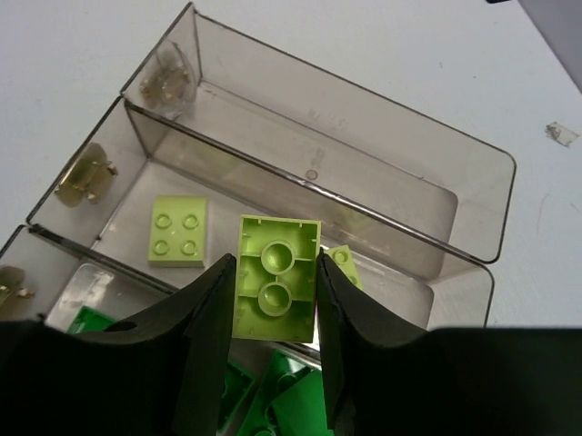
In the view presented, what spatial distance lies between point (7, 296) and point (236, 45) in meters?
0.191

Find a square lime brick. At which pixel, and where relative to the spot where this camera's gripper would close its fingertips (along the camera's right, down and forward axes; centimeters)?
(178,230), offset (-6.1, -1.2, 6.4)

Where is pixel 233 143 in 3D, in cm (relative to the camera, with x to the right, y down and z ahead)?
(-4.3, -5.8, 26.2)

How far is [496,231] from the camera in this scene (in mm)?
206

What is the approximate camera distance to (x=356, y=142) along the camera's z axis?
0.272 m

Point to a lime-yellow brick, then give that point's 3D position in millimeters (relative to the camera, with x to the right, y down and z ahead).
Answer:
[276, 289], at (-6, 26, 140)

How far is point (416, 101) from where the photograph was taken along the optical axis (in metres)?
0.302

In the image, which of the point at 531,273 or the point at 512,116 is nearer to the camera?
the point at 531,273

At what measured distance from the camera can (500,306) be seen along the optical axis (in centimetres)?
25.5

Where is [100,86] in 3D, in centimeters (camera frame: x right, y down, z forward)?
(-14.1, -10.1, 26.1)

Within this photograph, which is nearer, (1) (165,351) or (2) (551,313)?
(1) (165,351)

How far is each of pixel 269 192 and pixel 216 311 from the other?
0.434ft

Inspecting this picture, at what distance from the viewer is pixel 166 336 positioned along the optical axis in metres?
0.065

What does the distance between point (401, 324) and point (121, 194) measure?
0.208 meters

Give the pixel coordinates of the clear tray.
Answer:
(318, 173)

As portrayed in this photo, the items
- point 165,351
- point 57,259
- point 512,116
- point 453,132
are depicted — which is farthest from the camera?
point 512,116

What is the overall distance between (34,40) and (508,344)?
0.349m

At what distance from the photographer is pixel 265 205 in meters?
0.247

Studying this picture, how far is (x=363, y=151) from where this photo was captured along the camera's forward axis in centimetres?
27.6

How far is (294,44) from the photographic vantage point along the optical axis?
0.988 feet
